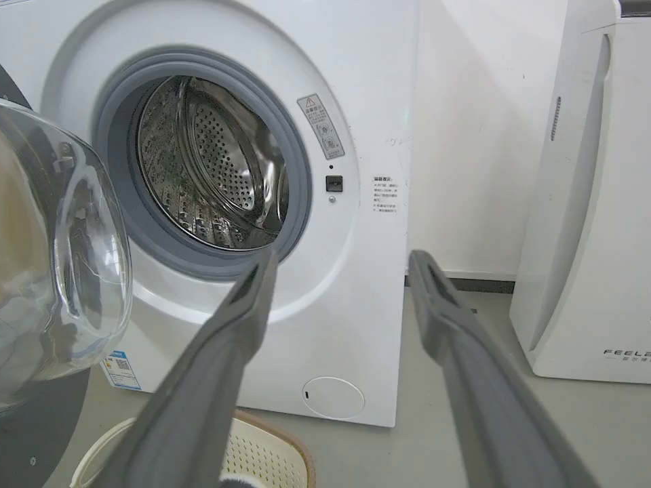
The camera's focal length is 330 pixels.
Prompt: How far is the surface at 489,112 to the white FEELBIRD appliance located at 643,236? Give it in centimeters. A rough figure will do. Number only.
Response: 43

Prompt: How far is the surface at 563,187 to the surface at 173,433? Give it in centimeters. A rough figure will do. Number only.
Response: 69

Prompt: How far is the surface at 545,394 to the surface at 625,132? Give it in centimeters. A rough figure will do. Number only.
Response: 51

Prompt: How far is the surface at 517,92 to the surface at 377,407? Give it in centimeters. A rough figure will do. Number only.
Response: 76

